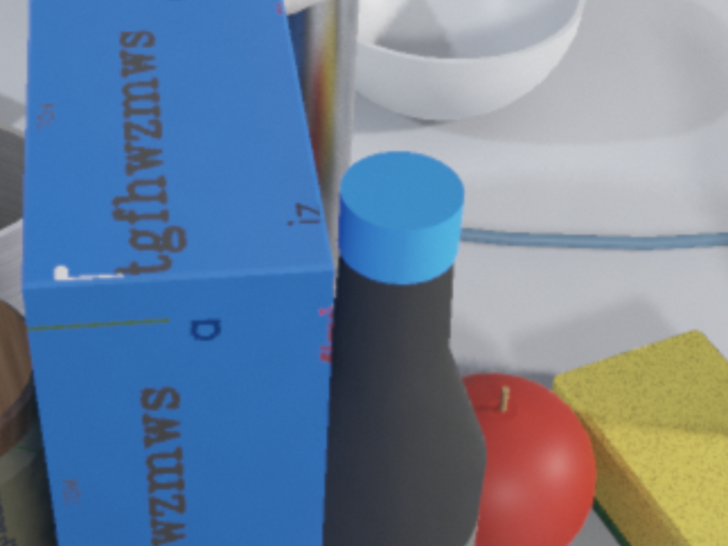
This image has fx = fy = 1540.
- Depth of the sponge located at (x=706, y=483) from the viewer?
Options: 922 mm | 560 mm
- 560 mm
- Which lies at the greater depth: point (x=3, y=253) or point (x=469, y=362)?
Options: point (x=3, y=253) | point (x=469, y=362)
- point (x=469, y=362)
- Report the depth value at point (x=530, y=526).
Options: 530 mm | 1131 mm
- 530 mm
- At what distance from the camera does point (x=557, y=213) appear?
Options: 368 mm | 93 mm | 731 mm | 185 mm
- 731 mm
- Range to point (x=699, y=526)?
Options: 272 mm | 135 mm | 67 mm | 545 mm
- 545 mm
